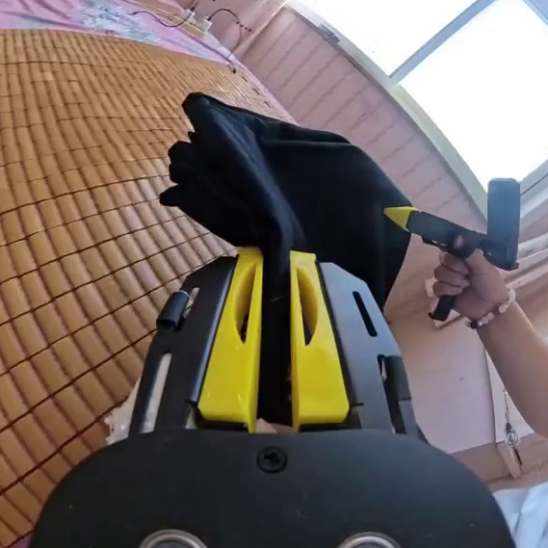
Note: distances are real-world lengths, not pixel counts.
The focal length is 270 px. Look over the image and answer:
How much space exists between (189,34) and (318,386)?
1.326 metres

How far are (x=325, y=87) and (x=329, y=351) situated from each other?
1.692m

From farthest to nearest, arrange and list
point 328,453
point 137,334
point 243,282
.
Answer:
point 137,334 → point 243,282 → point 328,453

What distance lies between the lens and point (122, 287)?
27.2 centimetres

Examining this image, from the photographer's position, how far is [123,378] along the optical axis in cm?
22.6

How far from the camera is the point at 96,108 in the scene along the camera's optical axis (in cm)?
35.7

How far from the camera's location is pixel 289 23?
121.9 cm

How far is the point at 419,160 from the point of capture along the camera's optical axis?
49.78 inches

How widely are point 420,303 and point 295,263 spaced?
1732 millimetres

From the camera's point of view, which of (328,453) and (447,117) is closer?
(328,453)

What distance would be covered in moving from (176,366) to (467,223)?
1673 millimetres

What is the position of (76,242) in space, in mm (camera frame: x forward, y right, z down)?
(255, -221, -30)

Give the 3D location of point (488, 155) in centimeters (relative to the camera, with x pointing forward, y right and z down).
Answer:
(115.9, 124.5, -65.3)

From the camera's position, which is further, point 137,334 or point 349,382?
point 137,334

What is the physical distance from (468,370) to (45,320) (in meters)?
1.230

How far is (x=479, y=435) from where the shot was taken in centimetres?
58.5

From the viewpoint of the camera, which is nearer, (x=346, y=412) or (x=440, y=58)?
(x=346, y=412)

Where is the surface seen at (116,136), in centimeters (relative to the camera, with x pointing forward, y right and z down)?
(36.2, -26.2, -21.8)

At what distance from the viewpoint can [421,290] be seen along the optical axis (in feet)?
5.034

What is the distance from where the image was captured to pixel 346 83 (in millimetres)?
1263

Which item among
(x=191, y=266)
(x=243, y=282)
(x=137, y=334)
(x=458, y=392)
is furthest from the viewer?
(x=458, y=392)

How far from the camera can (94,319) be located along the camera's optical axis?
235 mm

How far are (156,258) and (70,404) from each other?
7.65 inches
